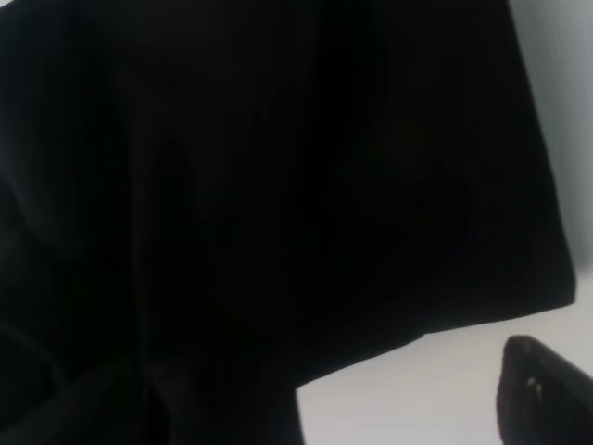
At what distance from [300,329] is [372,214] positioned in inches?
2.17

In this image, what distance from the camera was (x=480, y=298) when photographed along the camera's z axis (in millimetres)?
228

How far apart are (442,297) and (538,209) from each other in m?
0.051

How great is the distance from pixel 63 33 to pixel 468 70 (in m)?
0.158

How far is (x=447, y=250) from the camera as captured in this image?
0.226 metres

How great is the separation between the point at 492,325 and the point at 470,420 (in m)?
0.043

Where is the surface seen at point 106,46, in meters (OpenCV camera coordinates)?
(-0.075, -0.068, 0.224)

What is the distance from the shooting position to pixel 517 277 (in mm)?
226

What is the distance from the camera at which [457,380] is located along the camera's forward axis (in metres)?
0.240

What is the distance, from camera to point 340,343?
233 mm

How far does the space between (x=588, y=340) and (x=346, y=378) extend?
10.1 cm

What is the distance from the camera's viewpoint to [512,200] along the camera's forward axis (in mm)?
223

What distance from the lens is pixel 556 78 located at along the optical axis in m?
0.217

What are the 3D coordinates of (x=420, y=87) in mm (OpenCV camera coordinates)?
(48, -50, 216)

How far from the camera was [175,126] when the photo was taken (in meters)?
0.224

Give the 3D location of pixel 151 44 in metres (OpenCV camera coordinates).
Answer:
(-0.056, -0.068, 0.221)

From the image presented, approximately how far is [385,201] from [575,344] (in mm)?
99

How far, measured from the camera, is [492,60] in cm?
21.5
